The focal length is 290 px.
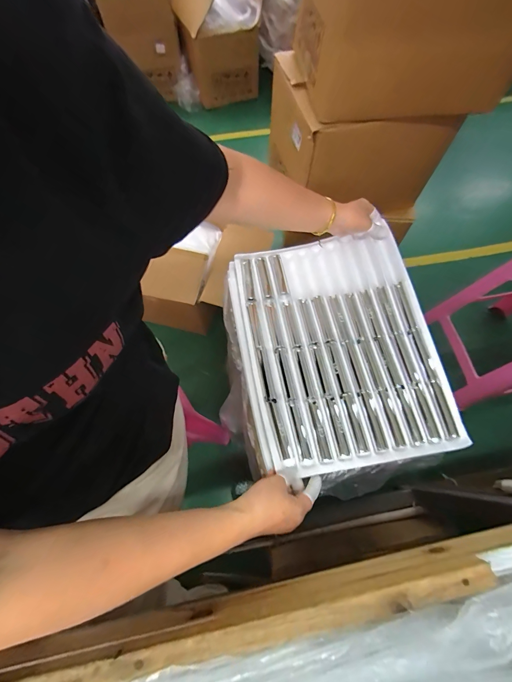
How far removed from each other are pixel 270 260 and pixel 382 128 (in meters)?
0.57

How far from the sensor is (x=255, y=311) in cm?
54.2

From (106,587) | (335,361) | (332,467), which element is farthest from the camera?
(335,361)

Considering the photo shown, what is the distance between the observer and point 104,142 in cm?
19.8

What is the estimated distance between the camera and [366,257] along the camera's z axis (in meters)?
0.57

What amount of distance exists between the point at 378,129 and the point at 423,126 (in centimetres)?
12.5

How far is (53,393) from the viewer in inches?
8.11

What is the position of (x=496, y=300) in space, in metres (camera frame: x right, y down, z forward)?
(0.940, -0.157, 1.138)

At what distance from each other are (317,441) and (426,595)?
0.21 metres

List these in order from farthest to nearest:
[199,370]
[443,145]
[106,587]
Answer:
[199,370] → [443,145] → [106,587]

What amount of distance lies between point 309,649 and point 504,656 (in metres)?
0.18

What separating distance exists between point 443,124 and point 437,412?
701 millimetres

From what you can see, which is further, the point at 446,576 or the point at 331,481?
the point at 331,481

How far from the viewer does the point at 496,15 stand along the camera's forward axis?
0.75 m

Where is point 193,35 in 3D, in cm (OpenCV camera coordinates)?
(-31.3, -152.9, 145.6)

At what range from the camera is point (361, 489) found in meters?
0.61

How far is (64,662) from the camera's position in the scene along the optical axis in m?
0.26

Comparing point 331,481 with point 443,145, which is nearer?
point 331,481

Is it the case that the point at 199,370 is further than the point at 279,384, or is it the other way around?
the point at 199,370

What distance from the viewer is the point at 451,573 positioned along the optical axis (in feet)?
0.90

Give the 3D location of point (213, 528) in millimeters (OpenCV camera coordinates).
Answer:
(-44, 193, 300)

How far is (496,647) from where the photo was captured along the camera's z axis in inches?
10.33

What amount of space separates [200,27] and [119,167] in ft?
6.30
